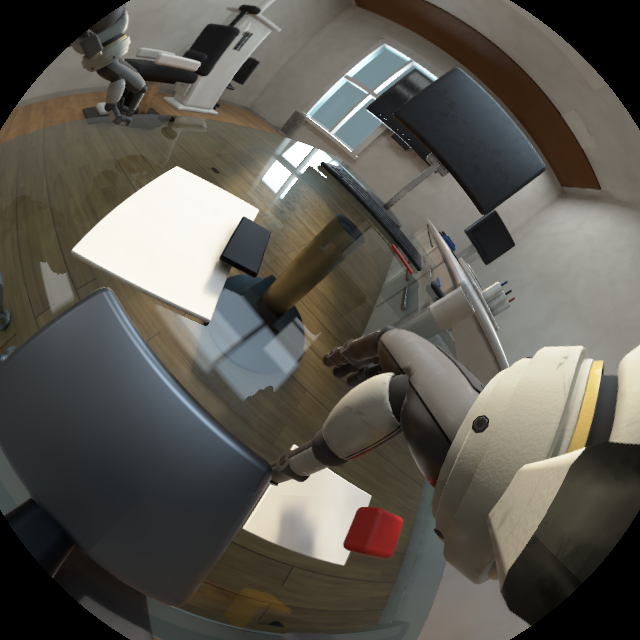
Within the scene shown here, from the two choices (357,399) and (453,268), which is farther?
(453,268)

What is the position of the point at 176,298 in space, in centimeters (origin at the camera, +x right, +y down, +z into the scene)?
(-12.3, -1.8, 16.5)

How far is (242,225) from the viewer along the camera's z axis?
0.244 metres

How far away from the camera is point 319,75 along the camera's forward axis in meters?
2.748

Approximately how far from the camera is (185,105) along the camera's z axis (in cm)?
175.2

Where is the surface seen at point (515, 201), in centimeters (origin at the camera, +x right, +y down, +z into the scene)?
(381.7, -231.4, 274.5)

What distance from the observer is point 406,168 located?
11.221 ft

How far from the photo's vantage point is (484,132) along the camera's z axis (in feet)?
1.981

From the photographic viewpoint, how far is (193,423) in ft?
0.254

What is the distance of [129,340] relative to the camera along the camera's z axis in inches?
2.88

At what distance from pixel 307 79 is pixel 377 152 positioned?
2507 mm

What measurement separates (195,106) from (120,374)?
414.6 cm

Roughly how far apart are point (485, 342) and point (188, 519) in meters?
1.421

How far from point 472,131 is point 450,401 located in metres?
1.316

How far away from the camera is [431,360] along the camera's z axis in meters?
0.071

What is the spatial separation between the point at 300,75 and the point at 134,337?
20.145 feet

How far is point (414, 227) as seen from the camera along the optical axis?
398.5 centimetres

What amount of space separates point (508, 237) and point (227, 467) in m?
2.752

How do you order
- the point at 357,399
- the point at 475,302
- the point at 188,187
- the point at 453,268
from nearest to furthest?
the point at 357,399 < the point at 188,187 < the point at 475,302 < the point at 453,268

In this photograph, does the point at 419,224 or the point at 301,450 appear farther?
the point at 419,224

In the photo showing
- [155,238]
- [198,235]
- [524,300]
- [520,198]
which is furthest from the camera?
[520,198]

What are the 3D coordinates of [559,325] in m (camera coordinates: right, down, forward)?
(2.279, 0.052, 1.253)

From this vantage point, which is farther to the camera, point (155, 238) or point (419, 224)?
point (419, 224)
